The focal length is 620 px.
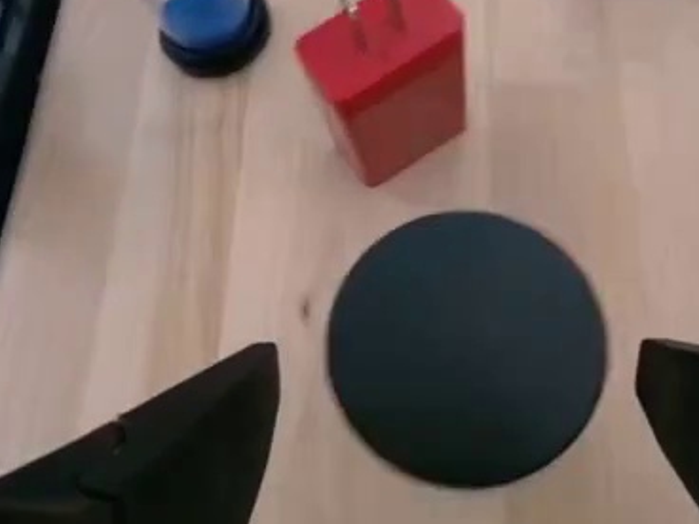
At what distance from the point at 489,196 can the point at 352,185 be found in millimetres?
49

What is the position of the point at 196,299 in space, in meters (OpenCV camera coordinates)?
(-0.053, 0.013, 0.221)

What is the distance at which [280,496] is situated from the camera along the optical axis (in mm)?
191

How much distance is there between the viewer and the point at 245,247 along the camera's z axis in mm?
224

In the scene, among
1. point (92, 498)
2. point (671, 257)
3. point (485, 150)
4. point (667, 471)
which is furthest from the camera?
point (485, 150)

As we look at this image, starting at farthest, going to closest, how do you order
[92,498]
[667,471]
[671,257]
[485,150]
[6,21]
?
[6,21] → [485,150] → [671,257] → [667,471] → [92,498]

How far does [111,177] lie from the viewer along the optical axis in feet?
0.81

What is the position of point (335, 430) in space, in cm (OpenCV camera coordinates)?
(-0.4, 5.3, 19.5)

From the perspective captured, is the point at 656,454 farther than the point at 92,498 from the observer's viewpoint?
Yes

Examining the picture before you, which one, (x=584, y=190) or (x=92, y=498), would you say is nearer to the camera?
(x=92, y=498)

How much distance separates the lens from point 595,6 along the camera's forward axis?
229mm

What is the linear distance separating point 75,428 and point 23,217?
0.287ft

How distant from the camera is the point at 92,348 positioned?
0.731ft

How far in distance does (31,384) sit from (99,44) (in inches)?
5.67

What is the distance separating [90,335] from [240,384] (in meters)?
0.15

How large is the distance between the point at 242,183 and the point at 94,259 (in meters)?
0.06

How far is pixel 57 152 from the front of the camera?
0.843 feet

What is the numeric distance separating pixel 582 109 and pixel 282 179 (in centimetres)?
11.2

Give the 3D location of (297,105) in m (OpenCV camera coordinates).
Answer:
(-0.019, -0.061, 0.241)

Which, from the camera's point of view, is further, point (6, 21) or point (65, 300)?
point (6, 21)

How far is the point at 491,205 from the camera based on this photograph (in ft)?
0.69

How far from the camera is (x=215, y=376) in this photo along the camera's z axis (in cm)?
9.2

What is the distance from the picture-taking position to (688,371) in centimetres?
8.6
